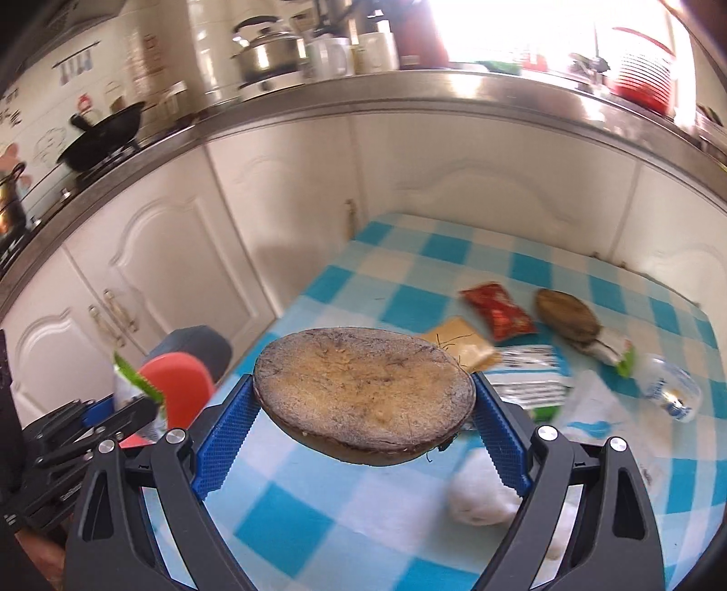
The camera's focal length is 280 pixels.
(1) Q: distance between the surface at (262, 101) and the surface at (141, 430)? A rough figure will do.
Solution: 48 centimeters.
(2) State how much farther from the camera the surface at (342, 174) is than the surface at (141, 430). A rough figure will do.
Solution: 29 centimeters.
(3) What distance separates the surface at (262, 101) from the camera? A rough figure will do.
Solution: 35 centimeters.
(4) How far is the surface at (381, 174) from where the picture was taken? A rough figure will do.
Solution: 39 centimeters.
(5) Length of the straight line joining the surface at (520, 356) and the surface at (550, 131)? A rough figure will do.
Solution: 26 centimeters.
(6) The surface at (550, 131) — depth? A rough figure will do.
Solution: 23 centimeters.
